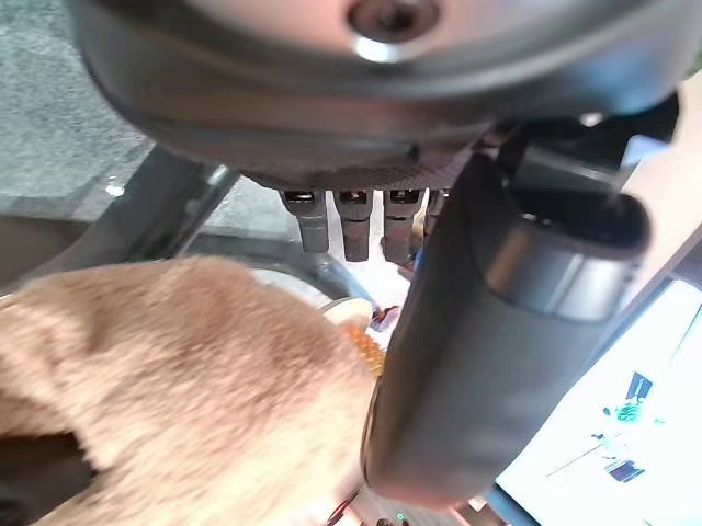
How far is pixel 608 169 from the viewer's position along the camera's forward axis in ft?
0.169

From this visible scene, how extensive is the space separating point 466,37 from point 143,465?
0.115m

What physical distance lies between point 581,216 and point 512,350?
26 millimetres

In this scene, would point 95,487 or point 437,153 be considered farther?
point 95,487

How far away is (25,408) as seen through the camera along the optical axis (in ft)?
0.278

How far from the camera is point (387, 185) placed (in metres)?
0.083

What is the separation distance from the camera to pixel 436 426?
0.077m

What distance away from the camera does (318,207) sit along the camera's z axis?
0.430 feet

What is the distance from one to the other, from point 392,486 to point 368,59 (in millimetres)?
101

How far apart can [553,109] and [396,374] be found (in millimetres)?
62

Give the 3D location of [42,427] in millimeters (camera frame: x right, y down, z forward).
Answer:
(-85, 40, 86)

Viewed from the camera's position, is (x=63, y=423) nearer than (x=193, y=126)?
No

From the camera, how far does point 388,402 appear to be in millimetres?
84

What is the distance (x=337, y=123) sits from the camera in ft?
0.177

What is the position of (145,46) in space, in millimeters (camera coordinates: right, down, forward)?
(-30, -32, 45)

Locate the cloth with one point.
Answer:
(166, 362)

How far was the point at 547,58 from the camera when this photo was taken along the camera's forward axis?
44 mm
